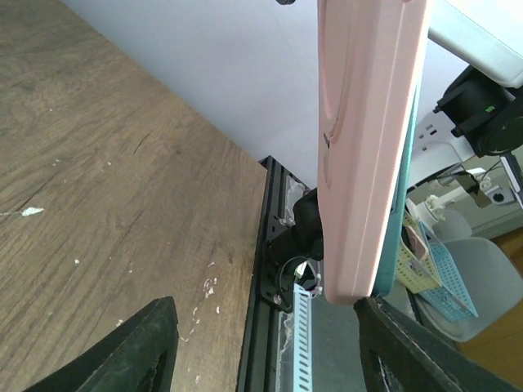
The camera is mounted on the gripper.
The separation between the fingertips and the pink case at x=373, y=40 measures seventy-eight millimetres.
